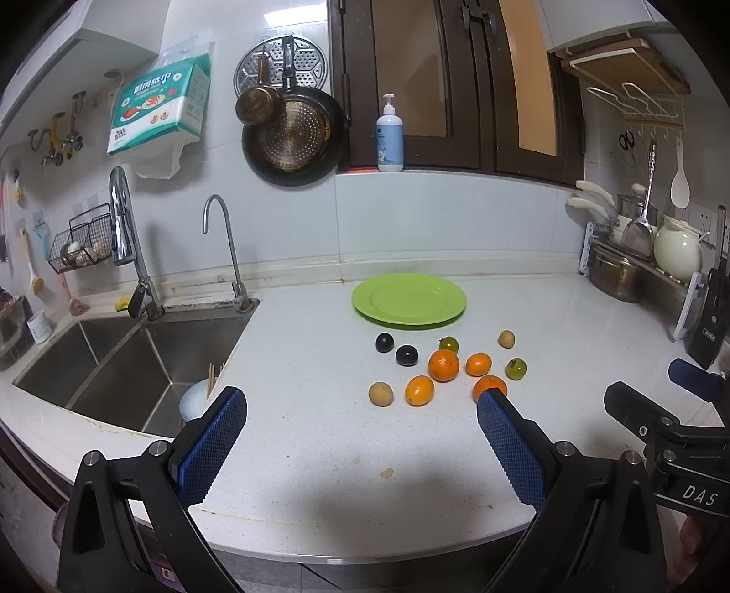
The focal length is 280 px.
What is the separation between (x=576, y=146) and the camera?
55.4 centimetres

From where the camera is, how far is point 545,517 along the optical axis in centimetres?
4.0

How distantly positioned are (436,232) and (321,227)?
0.265 m

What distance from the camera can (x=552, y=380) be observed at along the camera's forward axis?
0.314 m

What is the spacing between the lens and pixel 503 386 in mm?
284

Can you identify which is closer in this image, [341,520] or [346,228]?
[341,520]

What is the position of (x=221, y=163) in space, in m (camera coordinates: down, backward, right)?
(-0.331, -0.512, -0.315)

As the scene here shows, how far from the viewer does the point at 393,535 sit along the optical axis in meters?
0.174

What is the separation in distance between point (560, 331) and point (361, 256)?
1.502 feet

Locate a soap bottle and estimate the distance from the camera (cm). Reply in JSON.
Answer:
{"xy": [389, 137], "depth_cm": 51.7}

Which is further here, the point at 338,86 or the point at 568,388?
the point at 338,86

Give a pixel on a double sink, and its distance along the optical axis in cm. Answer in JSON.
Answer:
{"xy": [123, 360], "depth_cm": 46.2}

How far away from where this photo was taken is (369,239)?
622 mm

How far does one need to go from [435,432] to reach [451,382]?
83 millimetres

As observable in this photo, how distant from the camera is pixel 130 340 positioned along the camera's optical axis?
19.57 inches

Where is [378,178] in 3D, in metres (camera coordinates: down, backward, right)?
(-0.284, -0.557, 0.035)

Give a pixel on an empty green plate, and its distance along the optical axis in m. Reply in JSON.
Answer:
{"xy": [408, 300], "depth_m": 0.540}

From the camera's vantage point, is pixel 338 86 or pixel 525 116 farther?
pixel 525 116

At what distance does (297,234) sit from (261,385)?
0.375m

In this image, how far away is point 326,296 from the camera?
0.584m
